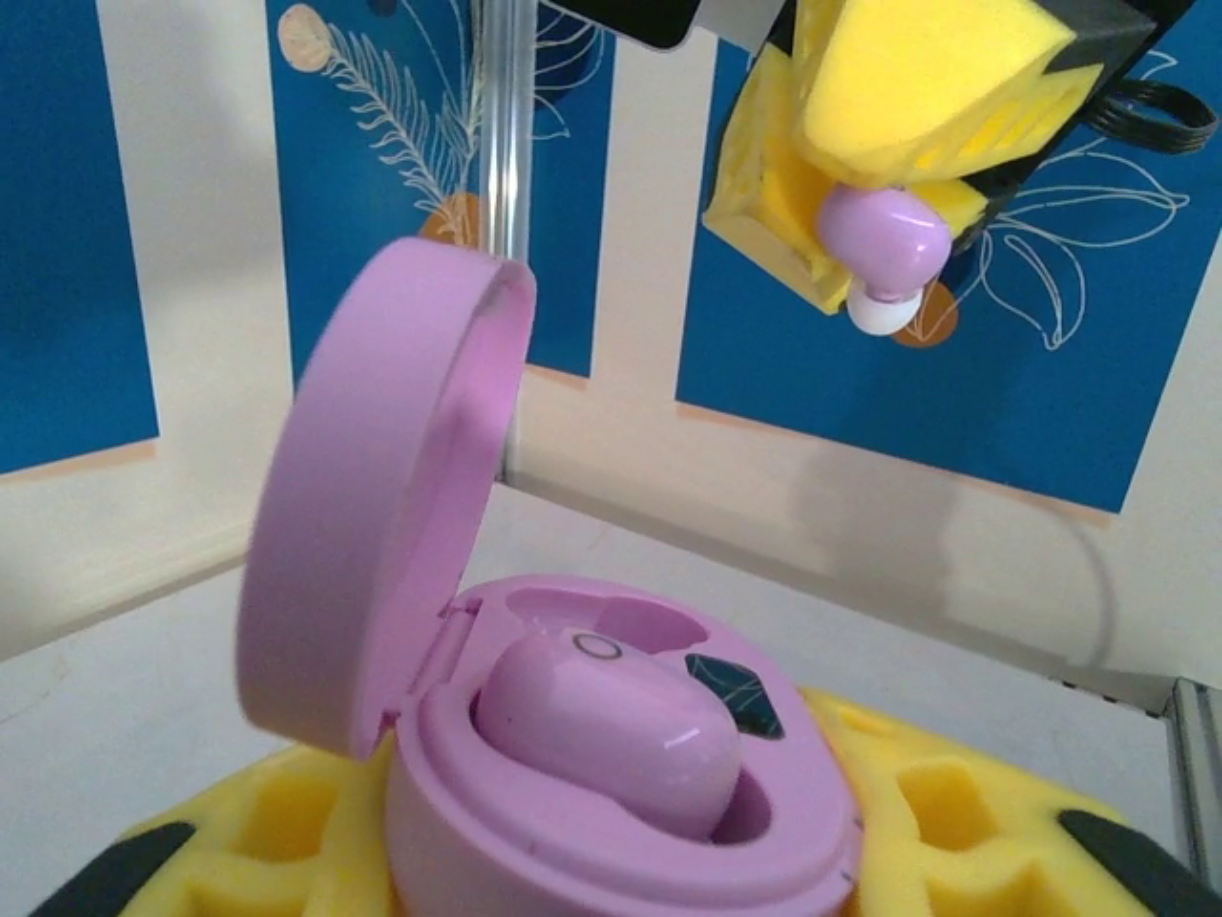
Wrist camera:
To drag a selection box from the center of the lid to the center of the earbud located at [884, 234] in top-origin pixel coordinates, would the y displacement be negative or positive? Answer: Negative
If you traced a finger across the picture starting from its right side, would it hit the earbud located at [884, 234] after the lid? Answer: No
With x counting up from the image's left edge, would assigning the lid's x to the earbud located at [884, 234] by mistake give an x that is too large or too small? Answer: Too small
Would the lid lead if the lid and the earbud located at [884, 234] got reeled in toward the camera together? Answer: Yes
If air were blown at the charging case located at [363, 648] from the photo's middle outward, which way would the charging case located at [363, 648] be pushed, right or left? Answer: Left
